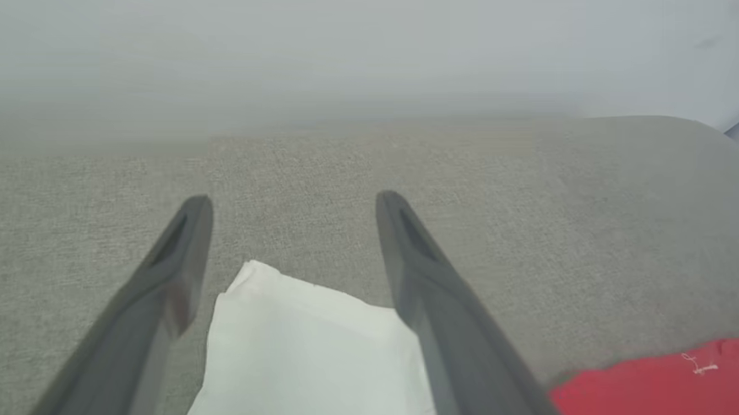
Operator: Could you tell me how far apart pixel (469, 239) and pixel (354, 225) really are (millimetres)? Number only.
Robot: 87
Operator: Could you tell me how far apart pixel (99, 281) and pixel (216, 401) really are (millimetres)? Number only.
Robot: 91
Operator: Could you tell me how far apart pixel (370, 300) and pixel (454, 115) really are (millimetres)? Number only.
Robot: 391
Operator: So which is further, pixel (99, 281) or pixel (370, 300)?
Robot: pixel (370, 300)
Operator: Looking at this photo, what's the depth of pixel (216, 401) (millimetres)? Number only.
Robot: 197
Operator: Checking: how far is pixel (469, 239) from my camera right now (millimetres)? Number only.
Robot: 316
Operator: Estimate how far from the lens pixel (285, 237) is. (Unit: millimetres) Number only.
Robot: 265
